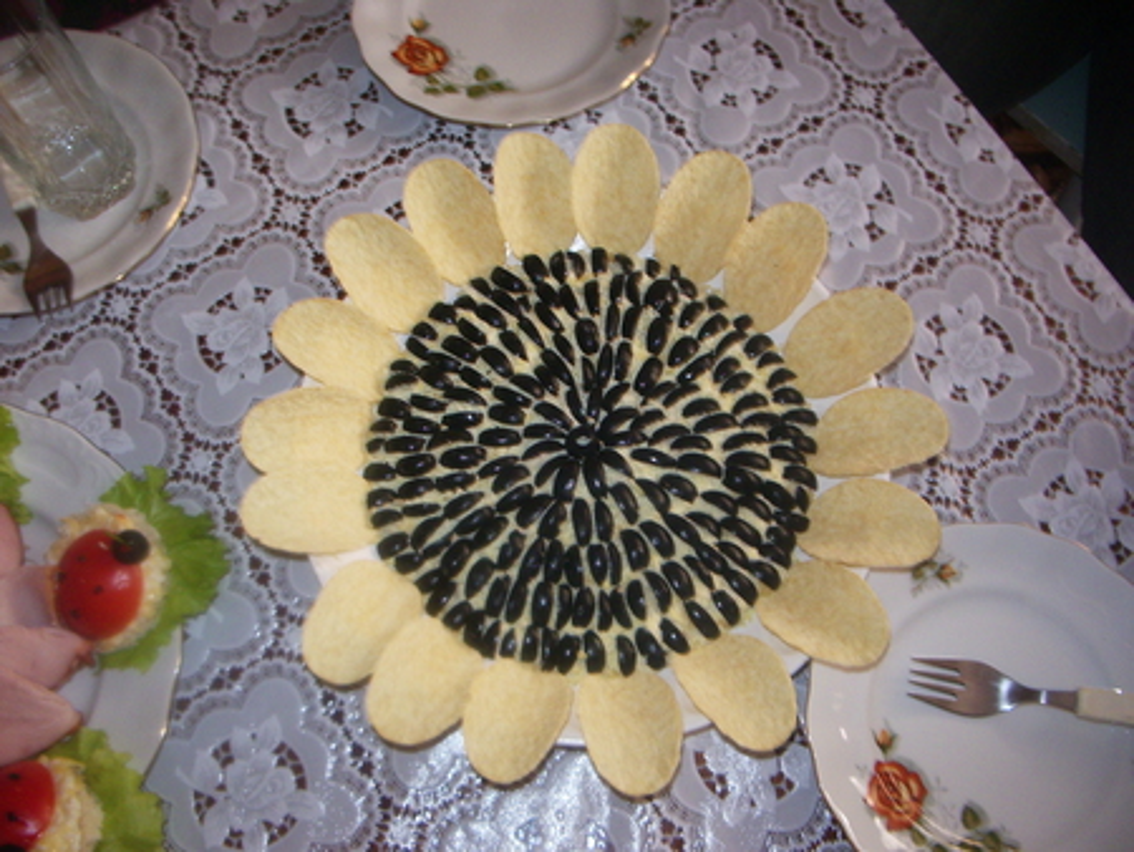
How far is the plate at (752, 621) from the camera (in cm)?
56.0
